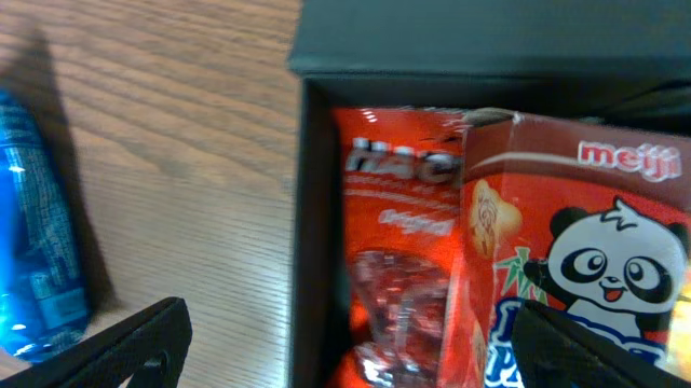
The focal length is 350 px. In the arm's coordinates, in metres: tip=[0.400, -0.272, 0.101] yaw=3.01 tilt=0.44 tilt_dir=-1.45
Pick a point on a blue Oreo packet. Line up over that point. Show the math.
Blue Oreo packet: at (44, 308)
Spot straight below the gripper: (363, 261)
Offset right in the picture ≈ -0.184 m
Offset up in the picture ≈ -0.036 m
Picture right, in the arm's axes = (cos(yaw), sin(yaw)) = (cos(3.01), sin(3.01)) = (-0.991, 0.131)
Picture up, in the arm's axes = (-sin(yaw), cos(yaw)) = (-0.131, -0.991)
Move = offset right * picture right + offset up * picture up = -0.184 * (-0.991, 0.131) + (-0.036) * (-0.131, -0.991) = (0.187, 0.012) m
Goal = tip + move = (0.400, -0.272) + (0.187, 0.012) = (0.587, -0.260) m
Distance to move = sqrt(0.187^2 + 0.012^2) = 0.187 m
Lined up to begin with (within 0.02 m)? 0.187 >= 0.02, so no
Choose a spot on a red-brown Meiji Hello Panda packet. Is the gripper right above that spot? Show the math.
Red-brown Meiji Hello Panda packet: at (577, 195)
Spot straight below the gripper: (363, 261)
Offset right in the picture ≈ 0.066 m
Offset up in the picture ≈ 0.034 m
Picture right, in the arm's axes = (cos(yaw), sin(yaw)) = (cos(3.01), sin(3.01)) = (-0.991, 0.131)
Picture up, in the arm's axes = (-sin(yaw), cos(yaw)) = (-0.131, -0.991)
Move = offset right * picture right + offset up * picture up = 0.066 * (-0.991, 0.131) + 0.034 * (-0.131, -0.991) = (-0.070, -0.025) m
Goal = tip + move = (0.400, -0.272) + (-0.070, -0.025) = (0.330, -0.297) m
Distance to move = sqrt((-0.070)^2 + (-0.025)^2) = 0.074 m
Lined up (within 0.02 m)? 0.074 >= 0.02, so no
